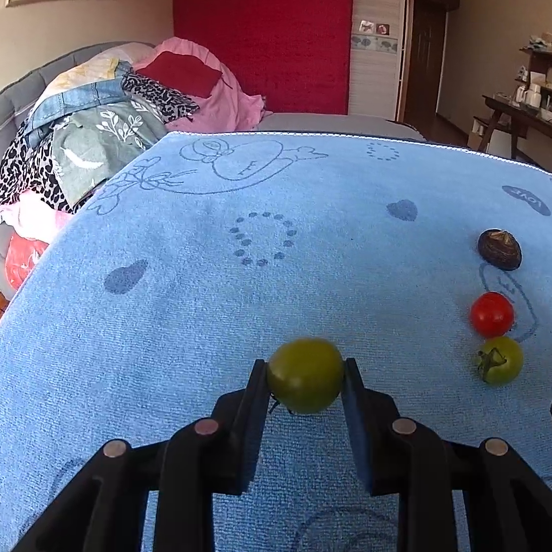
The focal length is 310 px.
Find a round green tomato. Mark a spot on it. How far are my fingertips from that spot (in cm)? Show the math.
Where the fingertips would meet: at (304, 370), depth ≈ 13.1 cm
Round green tomato: at (306, 369), depth ≈ 10.6 cm
Forward = object depth - fingertip depth = 10.6 - 13.1 = -2.5 cm
Right of the fingertips ≈ 0.1 cm
Down from the fingertips ≈ -0.7 cm
Distance = √(forward² + right² + down²) = √((-2.5)² + 0.1² + (-0.7)²) = 2.6 cm
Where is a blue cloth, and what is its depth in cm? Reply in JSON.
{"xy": [223, 249], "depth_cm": 22.1}
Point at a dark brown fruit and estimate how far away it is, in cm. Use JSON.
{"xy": [499, 249], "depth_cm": 21.2}
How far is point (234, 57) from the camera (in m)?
2.287
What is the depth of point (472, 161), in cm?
40.2
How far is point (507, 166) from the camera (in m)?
0.406
